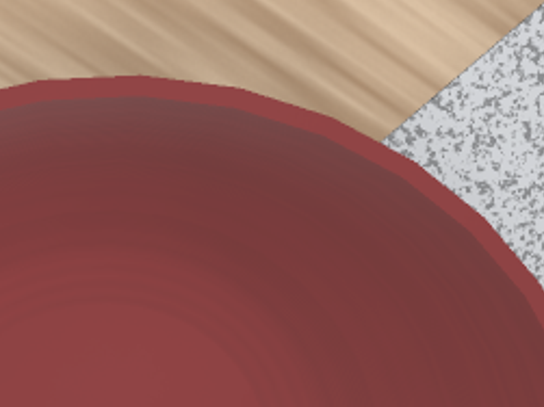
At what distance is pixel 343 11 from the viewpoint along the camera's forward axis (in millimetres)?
192

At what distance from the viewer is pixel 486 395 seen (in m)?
0.180

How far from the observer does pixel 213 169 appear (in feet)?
0.543

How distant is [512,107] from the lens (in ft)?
0.665

